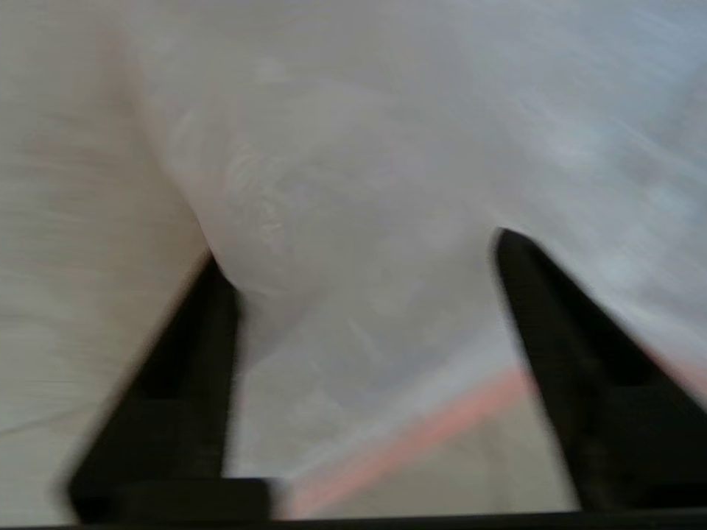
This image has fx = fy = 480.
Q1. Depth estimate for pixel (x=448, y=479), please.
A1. 276 millimeters

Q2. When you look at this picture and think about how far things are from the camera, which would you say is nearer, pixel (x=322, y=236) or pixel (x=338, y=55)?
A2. Pixel (x=338, y=55)

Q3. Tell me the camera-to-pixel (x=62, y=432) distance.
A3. 221 millimeters

